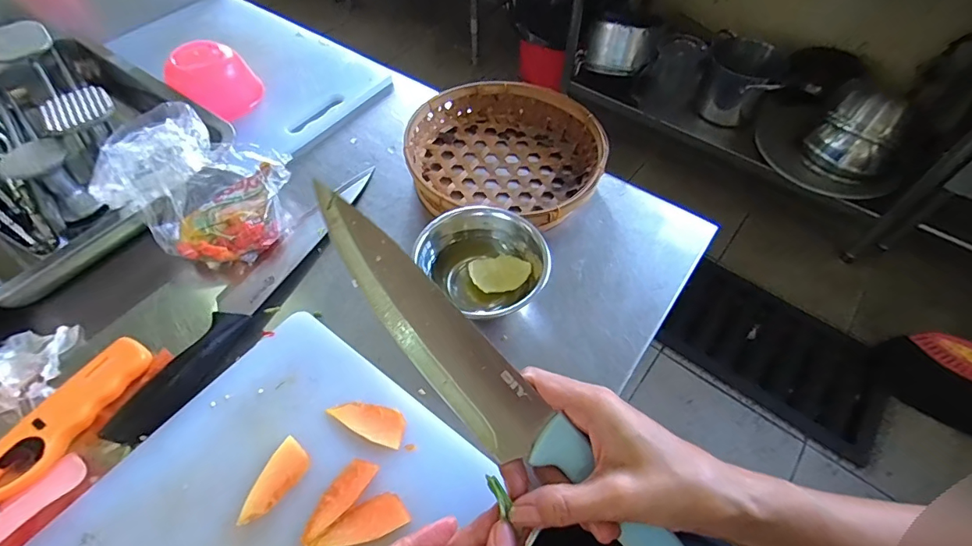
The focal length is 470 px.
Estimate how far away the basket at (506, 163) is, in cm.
49.0
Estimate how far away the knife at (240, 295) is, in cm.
41.7
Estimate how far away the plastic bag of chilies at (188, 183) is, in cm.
42.8
